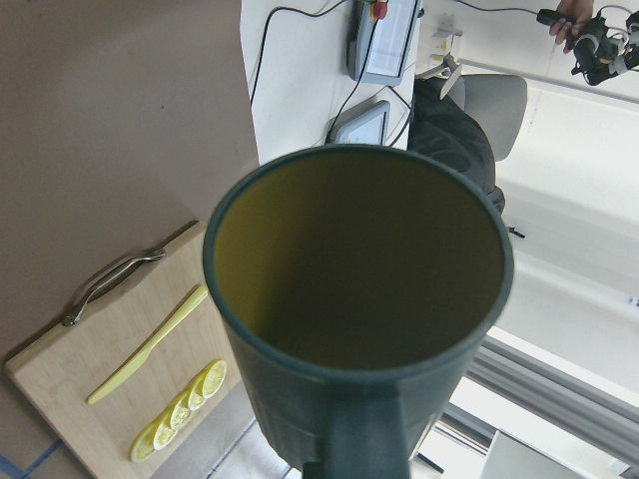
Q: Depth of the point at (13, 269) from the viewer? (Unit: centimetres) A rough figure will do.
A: 38 centimetres
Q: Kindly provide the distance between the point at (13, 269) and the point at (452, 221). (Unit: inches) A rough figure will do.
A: 15 inches
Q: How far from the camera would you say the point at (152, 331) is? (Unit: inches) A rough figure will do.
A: 21 inches
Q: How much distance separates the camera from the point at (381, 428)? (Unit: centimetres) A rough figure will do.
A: 9 centimetres
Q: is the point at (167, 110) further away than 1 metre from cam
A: no
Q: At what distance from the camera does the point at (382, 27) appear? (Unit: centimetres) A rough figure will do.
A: 87 centimetres
